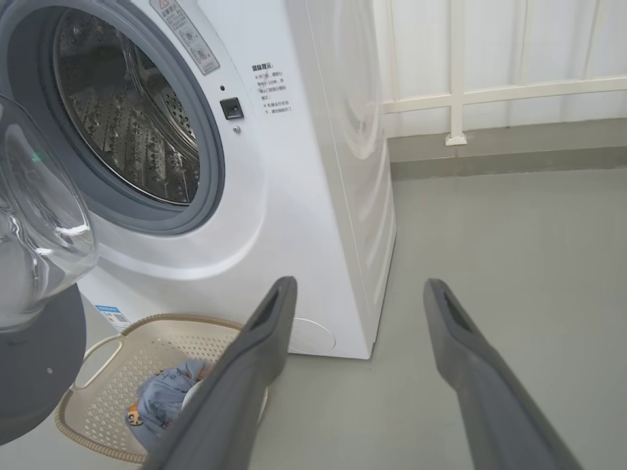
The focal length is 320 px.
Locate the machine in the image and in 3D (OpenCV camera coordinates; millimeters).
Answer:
[299, 195], at (-16, -46, 384)

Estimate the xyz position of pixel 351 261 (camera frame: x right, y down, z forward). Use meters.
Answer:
(0.054, 0.037, 0.451)

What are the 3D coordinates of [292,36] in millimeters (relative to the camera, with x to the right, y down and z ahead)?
(-18, -178, 290)

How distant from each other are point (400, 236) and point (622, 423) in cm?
56.3

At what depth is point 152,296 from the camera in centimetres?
61.9

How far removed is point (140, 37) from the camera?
0.342 meters

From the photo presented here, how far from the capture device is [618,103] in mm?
920

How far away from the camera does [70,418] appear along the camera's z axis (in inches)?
19.76

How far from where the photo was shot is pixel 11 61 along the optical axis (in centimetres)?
41.9

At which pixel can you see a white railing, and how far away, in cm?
(520, 88), 92.0 cm

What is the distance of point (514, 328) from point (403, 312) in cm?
20.2

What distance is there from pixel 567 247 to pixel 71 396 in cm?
96.7

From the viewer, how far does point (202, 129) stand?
1.267 feet

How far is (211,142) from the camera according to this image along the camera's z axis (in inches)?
15.55

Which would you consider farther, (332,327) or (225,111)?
(332,327)

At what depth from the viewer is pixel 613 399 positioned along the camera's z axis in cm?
39.9

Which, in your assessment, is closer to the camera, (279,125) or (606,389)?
(279,125)

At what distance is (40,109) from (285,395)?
573mm

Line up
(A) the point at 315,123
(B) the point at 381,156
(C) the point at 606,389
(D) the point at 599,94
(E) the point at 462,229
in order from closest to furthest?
(A) the point at 315,123
(C) the point at 606,389
(B) the point at 381,156
(E) the point at 462,229
(D) the point at 599,94
